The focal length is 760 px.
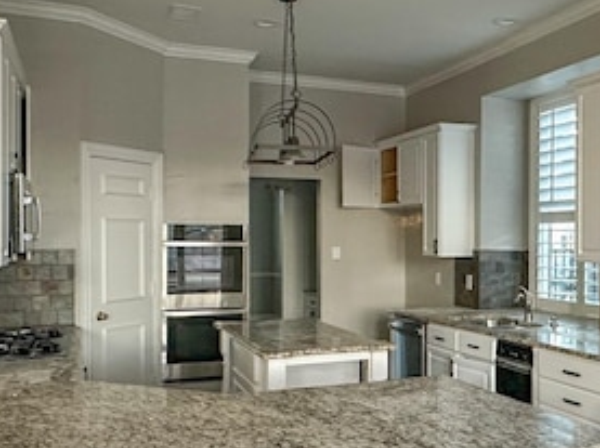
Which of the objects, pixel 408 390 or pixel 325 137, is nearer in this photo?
pixel 408 390

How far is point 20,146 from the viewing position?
4176 millimetres

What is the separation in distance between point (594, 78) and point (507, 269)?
7.04 feet

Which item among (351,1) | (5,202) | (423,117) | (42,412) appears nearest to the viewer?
(42,412)

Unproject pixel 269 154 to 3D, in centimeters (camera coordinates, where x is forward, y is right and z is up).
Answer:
(663, -23, 57)

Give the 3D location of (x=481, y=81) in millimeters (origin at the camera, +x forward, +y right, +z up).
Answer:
(5810, 1402, 1084)

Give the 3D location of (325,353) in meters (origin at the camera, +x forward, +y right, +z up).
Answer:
(3.74, 0.14, -0.65)

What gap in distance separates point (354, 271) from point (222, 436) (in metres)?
4.71

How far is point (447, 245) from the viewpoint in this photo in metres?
5.87

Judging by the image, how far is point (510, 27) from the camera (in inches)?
201

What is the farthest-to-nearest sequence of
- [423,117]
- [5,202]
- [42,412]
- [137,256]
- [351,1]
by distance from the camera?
[423,117] → [137,256] → [351,1] → [5,202] → [42,412]

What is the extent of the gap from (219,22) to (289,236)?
2.05 metres

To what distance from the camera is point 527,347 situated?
13.4 ft

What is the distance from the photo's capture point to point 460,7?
4.74 metres

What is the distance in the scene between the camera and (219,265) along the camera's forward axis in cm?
594

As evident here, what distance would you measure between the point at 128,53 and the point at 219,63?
78cm

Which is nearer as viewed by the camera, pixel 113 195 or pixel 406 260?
pixel 113 195

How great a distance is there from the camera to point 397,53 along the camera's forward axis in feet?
19.2

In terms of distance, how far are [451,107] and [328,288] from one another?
6.17ft

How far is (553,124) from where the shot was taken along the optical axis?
5.53m

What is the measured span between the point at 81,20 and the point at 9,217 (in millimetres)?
2019

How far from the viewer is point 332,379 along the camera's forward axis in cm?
394

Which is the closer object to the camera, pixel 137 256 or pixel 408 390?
pixel 408 390
